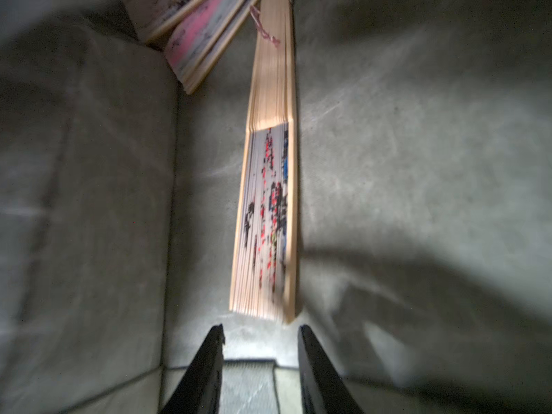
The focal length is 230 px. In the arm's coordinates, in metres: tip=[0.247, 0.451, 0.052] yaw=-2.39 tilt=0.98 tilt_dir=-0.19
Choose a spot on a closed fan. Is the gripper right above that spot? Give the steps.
Closed fan: pixel (266, 214)
Where the gripper would land: (300, 325)
Gap right in the image ≈ -0.015 m
Gap up in the image ≈ 0.055 m
Image right, in the arm's axes = (cos(yaw), sin(yaw)) = (cos(-2.39), sin(-2.39)) = (-0.731, -0.683)
Image up, in the arm's axes = (-sin(yaw), cos(yaw)) = (0.683, -0.731)
Move = gap right × image right + gap up × image up = -0.015 × (-0.731, -0.683) + 0.055 × (0.683, -0.731) = (0.049, -0.030) m
New position = tip + move = (0.247, 0.451) + (0.049, -0.030) = (0.296, 0.421) m
Distance to move = √(0.049² + (-0.030)²) = 0.057 m
Lined up (within 0.02 m)? 0.057 ≥ 0.02, so no
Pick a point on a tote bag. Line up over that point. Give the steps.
Tote bag: pixel (432, 161)
Where the gripper would land: (300, 325)
Gap right in the image ≈ 0.066 m
Gap up in the image ≈ 0.066 m
Image right, in the arm's axes = (cos(yaw), sin(yaw)) = (cos(-2.39), sin(-2.39)) = (-0.731, -0.683)
Image up, in the arm's axes = (-sin(yaw), cos(yaw)) = (0.683, -0.731)
Move = gap right × image right + gap up × image up = 0.066 × (-0.731, -0.683) + 0.066 × (0.683, -0.731) = (-0.003, -0.093) m
New position = tip + move = (0.247, 0.451) + (-0.003, -0.093) = (0.244, 0.358) m
Distance to move = √((-0.003)² + (-0.093)²) = 0.093 m
Lined up to begin with (within 0.02 m)? 0.093 ≥ 0.02, so no
